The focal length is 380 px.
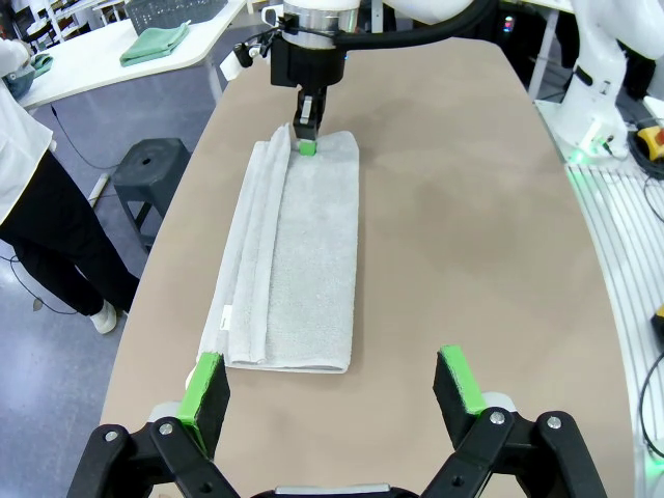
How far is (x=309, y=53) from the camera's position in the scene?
388 millimetres

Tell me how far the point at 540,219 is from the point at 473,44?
0.541 m

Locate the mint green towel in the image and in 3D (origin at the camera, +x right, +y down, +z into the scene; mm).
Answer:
(154, 44), at (-484, -577, 833)

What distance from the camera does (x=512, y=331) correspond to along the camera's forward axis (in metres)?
0.375

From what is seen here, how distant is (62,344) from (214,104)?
1695 millimetres

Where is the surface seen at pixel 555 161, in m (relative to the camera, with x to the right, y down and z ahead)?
(0.360, -0.152, 0.518)

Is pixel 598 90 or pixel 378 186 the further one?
pixel 598 90

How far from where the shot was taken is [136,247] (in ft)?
5.284

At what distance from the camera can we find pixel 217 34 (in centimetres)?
90.1

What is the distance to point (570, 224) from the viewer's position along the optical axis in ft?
1.470

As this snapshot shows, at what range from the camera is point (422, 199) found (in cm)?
48.4

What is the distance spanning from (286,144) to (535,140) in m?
0.411

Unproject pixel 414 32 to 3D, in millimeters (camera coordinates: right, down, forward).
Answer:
(79, -213, 310)

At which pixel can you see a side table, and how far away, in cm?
[94,73], 86.6 cm

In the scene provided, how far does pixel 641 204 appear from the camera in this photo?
0.634 m

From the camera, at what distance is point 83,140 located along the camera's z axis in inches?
86.36

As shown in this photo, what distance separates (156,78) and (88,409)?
97.54 inches

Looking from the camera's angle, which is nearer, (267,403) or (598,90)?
(267,403)

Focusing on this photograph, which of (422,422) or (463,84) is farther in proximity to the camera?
(463,84)
